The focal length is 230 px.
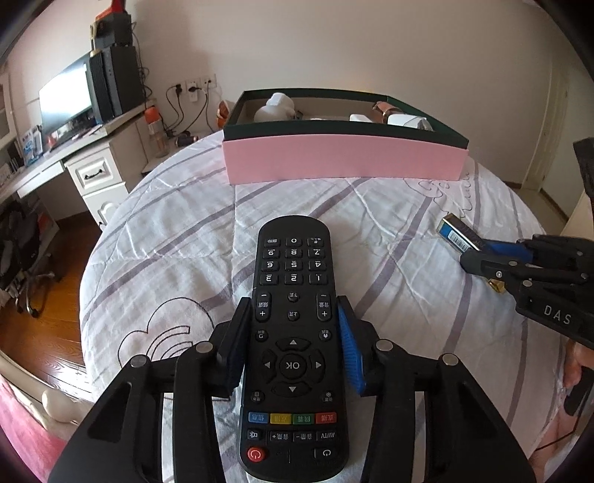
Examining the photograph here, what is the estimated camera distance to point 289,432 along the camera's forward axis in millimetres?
65

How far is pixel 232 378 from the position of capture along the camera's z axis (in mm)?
70

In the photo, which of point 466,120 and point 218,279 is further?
point 466,120

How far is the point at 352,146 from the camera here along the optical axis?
195 mm

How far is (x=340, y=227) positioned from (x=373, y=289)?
0.183ft

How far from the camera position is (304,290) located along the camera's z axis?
11.3 centimetres

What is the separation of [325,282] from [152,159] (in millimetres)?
1166

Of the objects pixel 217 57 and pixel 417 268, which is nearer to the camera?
pixel 417 268

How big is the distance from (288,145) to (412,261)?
0.459 ft

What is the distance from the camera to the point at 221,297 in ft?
0.40

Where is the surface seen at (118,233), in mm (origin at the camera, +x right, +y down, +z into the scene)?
(-153, -10, 161)

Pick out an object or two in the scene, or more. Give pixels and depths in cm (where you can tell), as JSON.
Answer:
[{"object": "monitor", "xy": [65, 100]}, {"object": "black computer tower", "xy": [119, 80]}, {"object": "black remote control", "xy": [293, 282], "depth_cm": 11.6}]

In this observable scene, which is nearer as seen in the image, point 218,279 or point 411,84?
point 218,279

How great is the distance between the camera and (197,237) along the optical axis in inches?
6.13

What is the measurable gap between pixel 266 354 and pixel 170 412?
0.06 m

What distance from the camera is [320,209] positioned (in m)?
0.18

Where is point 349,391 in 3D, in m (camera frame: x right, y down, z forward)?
(0.027, 0.067, 0.087)

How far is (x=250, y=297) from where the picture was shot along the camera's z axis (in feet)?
0.40
